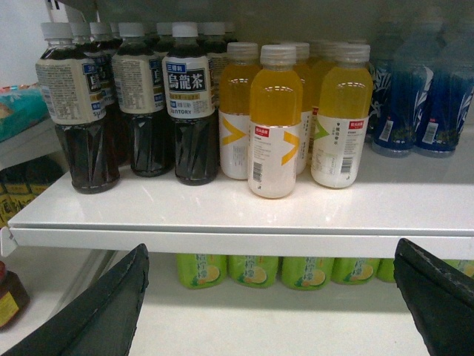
Would the label at [69, 81] remain out ahead of the end effector after it moves 200 millimetres forward? Yes or no?
yes
how to center the jaws on the label at [69, 81]? left or right, up or down, how much
[mm]
left: 215 millimetres, up: 3 millimetres
